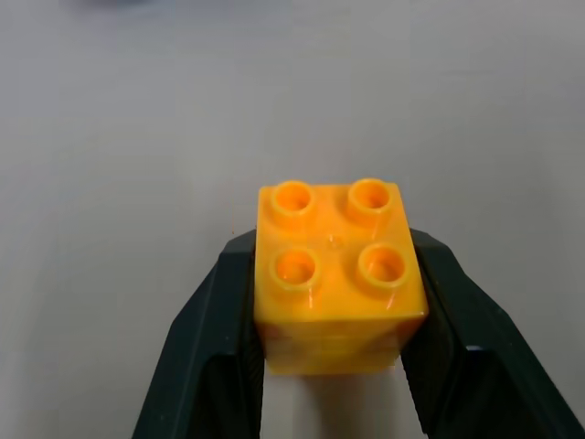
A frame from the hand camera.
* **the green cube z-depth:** No green cube in view
* **lens-to-spot at (x=356, y=255) distance:** 72 millimetres
* **depth at the spot at (x=381, y=234):** 74 millimetres
